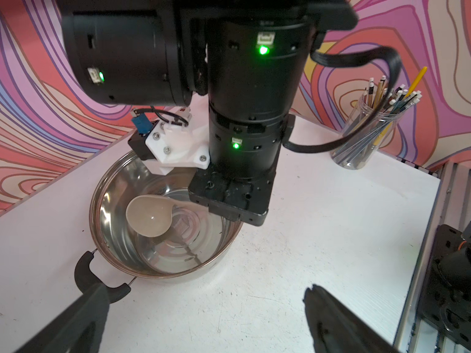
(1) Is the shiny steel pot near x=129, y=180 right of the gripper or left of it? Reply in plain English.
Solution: The shiny steel pot is positioned to the gripper's left.
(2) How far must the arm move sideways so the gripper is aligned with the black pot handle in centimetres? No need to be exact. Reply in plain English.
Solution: The left/right gap between the gripper fingers and the black pot handle measures 16 centimetres to the left.
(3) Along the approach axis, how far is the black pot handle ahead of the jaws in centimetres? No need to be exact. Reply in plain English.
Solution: Counting only the direction the gripper points, the black pot handle is ahead of the jaw tips by 12 centimetres.
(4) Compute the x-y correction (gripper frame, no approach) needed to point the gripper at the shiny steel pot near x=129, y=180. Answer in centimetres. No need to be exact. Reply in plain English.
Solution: The alignment correction needed for the shiny steel pot near x=129, y=180 in the gripper's own frame is 15 centimetres to the left and 9 centimetres down.
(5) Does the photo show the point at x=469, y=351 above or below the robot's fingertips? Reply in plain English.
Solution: In the photo, the point at x=469, y=351 is below the robot's fingertips.
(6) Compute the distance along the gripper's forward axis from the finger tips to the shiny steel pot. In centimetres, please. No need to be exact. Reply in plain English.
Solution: In the pointing direction, the distance still to close between the jaws and the shiny steel pot is 30 centimetres.
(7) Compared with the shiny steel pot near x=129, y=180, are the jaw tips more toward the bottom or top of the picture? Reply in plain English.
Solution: The jaw tips are nearer the bottom of the picture than the shiny steel pot near x=129, y=180.
